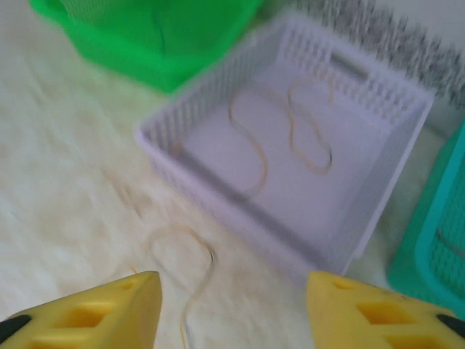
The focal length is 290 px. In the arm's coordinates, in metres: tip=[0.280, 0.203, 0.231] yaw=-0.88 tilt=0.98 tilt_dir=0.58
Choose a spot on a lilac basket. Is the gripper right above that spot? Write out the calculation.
Lilac basket: at (310, 221)
Going straight down, the gripper lands at: (195, 322)
Error right in the image ≈ 0.139 m
Error up in the image ≈ 0.116 m
Image right, in the arm's axes = (cos(yaw), sin(yaw)) = (cos(-0.88), sin(-0.88)) = (0.637, -0.771)
Image up, in the arm's axes = (-sin(yaw), cos(yaw)) = (0.771, 0.637)
Move = error right × image right + error up × image up = 0.139 × (0.637, -0.771) + 0.116 × (0.771, 0.637) = (0.178, -0.033) m
Goal = tip + move = (0.280, 0.203) + (0.178, -0.033) = (0.458, 0.170) m
Length of the move = √(0.178² + (-0.033)²) = 0.181 m
Lined up (within 0.02 m)? 0.181 ≥ 0.02, so no
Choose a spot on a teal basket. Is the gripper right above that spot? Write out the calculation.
Teal basket: at (426, 270)
Going straight down, the gripper lands at: (195, 322)
Error right in the image ≈ 0.192 m
Error up in the image ≈ 0.035 m
Image right, in the arm's axes = (cos(yaw), sin(yaw)) = (cos(-0.88), sin(-0.88)) = (0.637, -0.771)
Image up, in the arm's axes = (-sin(yaw), cos(yaw)) = (0.771, 0.637)
Move = error right × image right + error up × image up = 0.192 × (0.637, -0.771) + 0.035 × (0.771, 0.637) = (0.149, -0.126) m
Goal = tip + move = (0.280, 0.203) + (0.149, -0.126) = (0.429, 0.077) m
Length of the move = √(0.149² + (-0.126)²) = 0.195 m
Lined up (within 0.02 m)? 0.195 ≥ 0.02, so no
